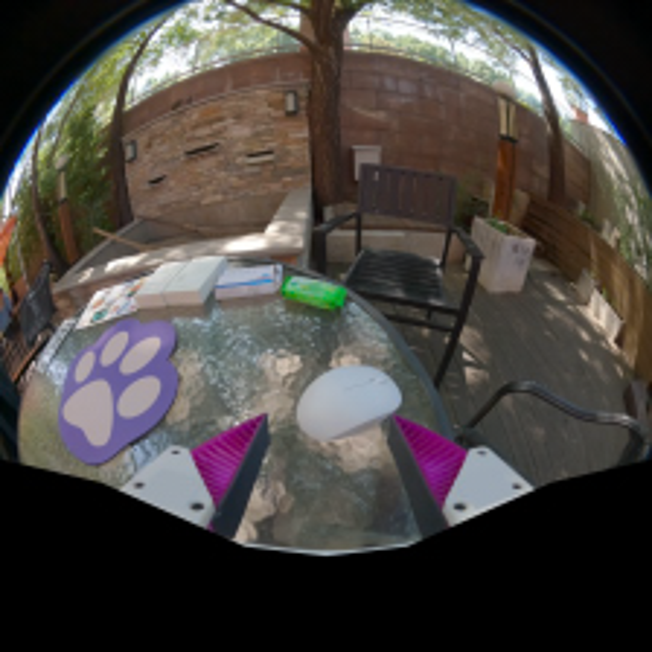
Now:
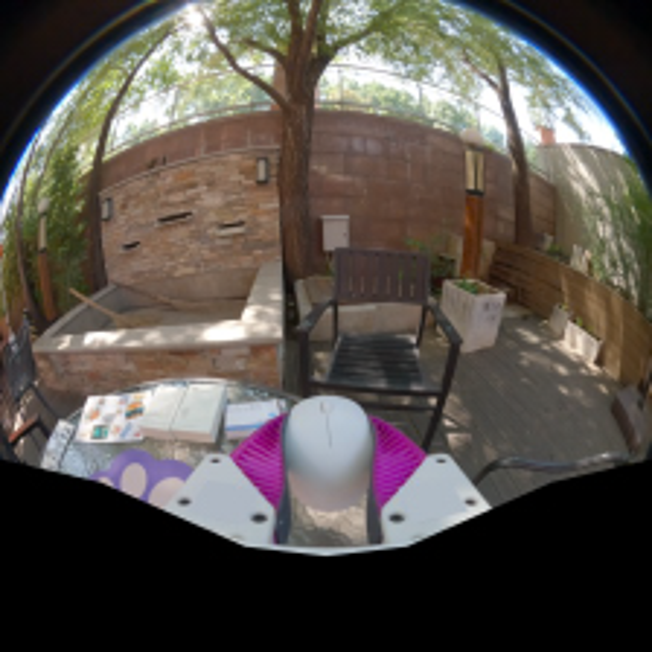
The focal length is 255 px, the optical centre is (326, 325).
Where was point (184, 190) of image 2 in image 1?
[211, 124]
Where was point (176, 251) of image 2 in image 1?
[203, 181]
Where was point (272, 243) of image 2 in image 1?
[301, 170]
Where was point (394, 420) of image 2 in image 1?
[412, 343]
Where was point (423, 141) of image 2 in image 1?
[457, 87]
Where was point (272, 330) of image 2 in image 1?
[294, 241]
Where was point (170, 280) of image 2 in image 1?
[197, 209]
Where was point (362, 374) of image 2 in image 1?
[380, 283]
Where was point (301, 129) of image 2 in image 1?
[330, 67]
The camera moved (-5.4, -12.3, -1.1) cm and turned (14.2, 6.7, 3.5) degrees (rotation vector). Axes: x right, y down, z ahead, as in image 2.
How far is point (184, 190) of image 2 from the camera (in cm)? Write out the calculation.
Match in image 1: (211, 124)
Lens distortion: too large to triangulate
Depth ≈ 234.0 cm
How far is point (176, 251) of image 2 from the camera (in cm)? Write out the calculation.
Match in image 1: (203, 181)
Lens distortion: too large to triangulate
Depth ≈ 264.3 cm
